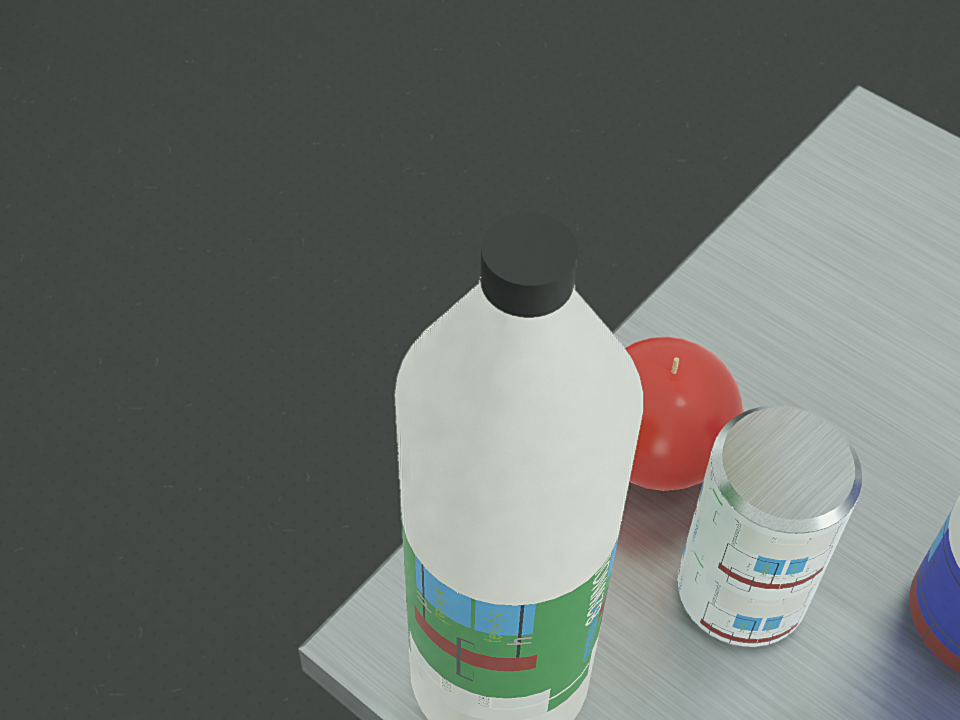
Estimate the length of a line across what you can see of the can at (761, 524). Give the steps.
Physical size ≈ 6.4 cm
Edge pixels: (699, 495), (831, 556)
Apparent size = sqrt((831 - 699)^2 + (556 - 495)^2) = 145 px
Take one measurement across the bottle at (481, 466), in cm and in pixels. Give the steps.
Physical size ≈ 8.3 cm
Edge pixels: (399, 466), (631, 466)
Apparent size = 631 - 399 = 232 px
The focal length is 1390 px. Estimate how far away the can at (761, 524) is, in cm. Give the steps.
Distance from the camera = focal length * physical size / apparent size = 1390 * 6.4 / 145 = 61.4 cm
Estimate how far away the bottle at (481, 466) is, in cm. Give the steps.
Distance from the camera = focal length * physical size / apparent size = 1390 * 8.3 / 232 = 49.7 cm
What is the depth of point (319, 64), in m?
2.236
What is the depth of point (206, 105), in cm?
217.5
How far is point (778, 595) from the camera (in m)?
0.642
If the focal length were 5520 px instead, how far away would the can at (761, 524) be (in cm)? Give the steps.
Distance from the camera = focal length * physical size / apparent size = 5520 * 6.4 / 145 = 243.6 cm
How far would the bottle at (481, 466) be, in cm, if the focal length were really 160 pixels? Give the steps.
Distance from the camera = focal length * physical size / apparent size = 160 * 8.3 / 232 = 5.7 cm
